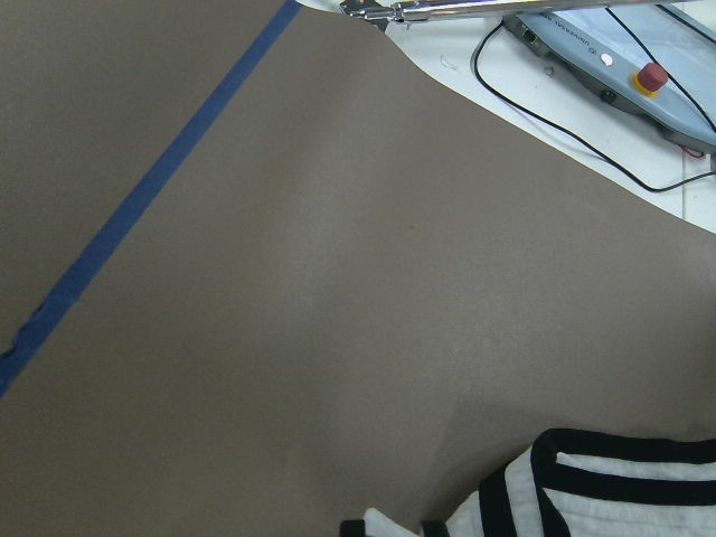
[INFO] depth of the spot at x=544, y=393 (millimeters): 260
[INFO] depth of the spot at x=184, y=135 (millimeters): 256
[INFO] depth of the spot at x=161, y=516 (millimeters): 184
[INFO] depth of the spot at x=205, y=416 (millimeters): 203
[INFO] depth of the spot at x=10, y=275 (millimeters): 202
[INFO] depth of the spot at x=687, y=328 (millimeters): 314
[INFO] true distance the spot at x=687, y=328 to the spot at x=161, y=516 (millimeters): 303
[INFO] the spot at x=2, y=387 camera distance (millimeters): 185
